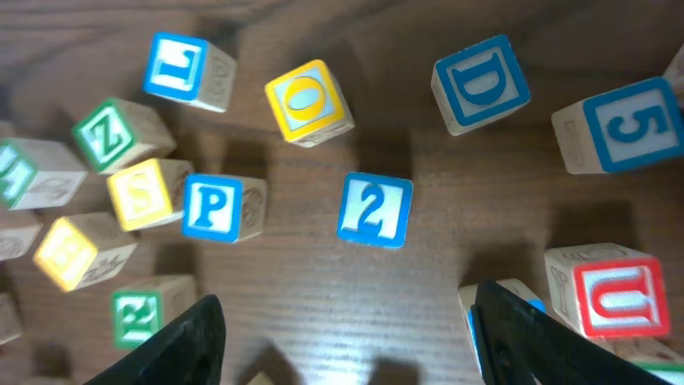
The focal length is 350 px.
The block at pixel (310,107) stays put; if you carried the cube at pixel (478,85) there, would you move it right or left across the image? Left
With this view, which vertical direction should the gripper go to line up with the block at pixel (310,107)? Up
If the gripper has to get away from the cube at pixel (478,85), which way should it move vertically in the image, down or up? Down
